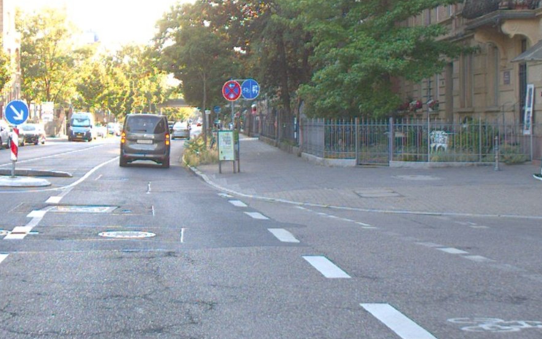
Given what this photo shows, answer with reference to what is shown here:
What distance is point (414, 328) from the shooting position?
760cm

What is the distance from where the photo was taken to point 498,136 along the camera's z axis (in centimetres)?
2945

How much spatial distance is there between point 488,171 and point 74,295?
63.1ft

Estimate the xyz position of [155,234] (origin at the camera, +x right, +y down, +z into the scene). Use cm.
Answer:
(-159, 86, 1363)

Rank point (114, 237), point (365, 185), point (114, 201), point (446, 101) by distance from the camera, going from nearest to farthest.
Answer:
point (114, 237) < point (114, 201) < point (365, 185) < point (446, 101)

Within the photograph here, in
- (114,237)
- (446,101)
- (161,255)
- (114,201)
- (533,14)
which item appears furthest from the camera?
(446,101)

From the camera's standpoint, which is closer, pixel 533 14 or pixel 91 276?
pixel 91 276

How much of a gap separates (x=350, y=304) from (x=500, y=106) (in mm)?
25716

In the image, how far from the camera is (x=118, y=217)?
624 inches

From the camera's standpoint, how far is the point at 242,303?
840 centimetres

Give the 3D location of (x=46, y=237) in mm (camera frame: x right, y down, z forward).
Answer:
(-2960, 865, 12869)

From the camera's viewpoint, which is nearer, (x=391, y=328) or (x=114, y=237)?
(x=391, y=328)

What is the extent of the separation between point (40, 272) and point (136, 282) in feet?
3.95

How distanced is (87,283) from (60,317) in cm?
157

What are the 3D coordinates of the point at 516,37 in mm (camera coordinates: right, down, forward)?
(7582, -3935, 31443)

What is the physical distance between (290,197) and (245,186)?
13.8 feet

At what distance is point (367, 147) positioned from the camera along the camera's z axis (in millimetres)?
35815

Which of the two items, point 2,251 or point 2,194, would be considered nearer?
point 2,251

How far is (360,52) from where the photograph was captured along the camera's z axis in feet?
108

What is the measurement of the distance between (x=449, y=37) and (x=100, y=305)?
32043 millimetres

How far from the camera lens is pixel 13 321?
24.5ft

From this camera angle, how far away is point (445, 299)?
353 inches

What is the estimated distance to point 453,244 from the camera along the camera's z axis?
12.7m
